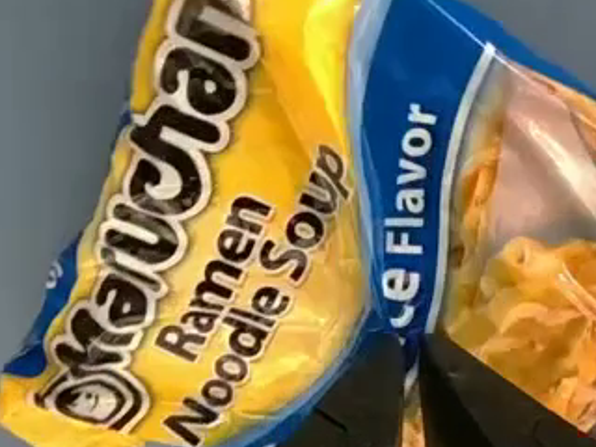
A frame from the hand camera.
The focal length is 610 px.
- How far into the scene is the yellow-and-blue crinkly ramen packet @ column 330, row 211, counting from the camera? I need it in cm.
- 10.0 centimeters
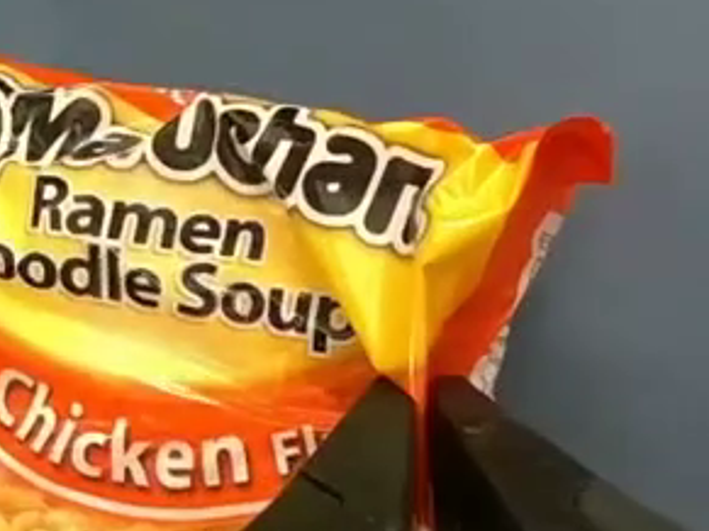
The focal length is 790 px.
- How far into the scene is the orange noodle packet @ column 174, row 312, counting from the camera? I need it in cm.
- 11.7 centimeters
